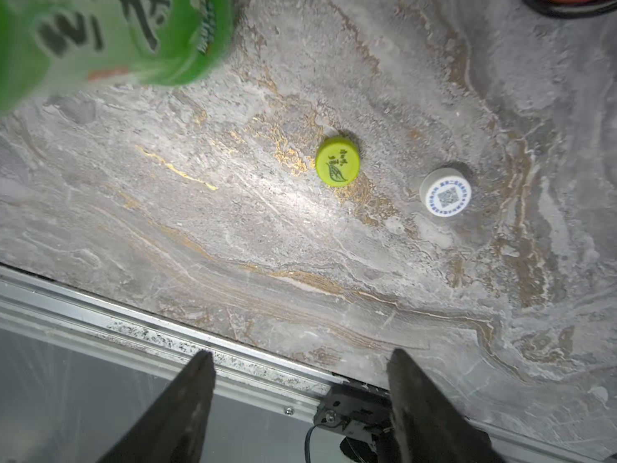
For alignment with the yellow-green cap at (337, 167), is a left correction of the hand required?
A. Yes
B. No

B.

Side offset from my fingertips to the white cap at (447, 197)?
A. right 97mm
B. left 97mm

A.

How far ahead of the fingertips is the yellow-green cap at (337, 167), measured along the gripper's pointing direction?
A. 66mm
B. 115mm

B.

